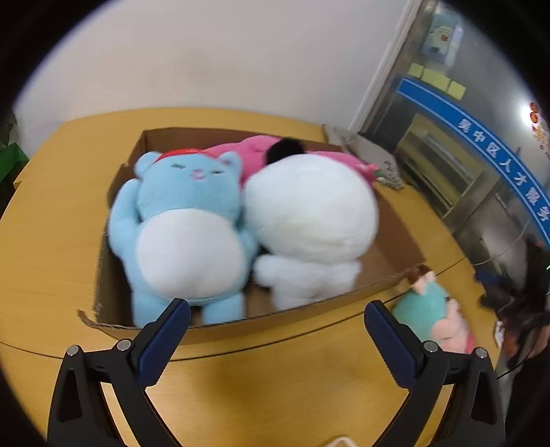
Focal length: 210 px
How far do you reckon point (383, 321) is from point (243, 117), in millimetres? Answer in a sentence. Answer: Between point (383, 321) and point (243, 117), the distance is 616 millimetres.
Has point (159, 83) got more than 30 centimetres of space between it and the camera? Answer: yes
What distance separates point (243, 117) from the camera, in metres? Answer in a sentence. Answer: From where the picture was taken, point (243, 117) is about 0.541 metres away.
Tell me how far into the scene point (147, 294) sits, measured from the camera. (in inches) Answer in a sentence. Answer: From where the picture was taken, point (147, 294) is about 5.8 inches away.
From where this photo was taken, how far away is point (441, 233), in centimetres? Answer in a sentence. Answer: From the lens, point (441, 233) is about 49.3 centimetres away.
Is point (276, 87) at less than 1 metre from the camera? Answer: yes
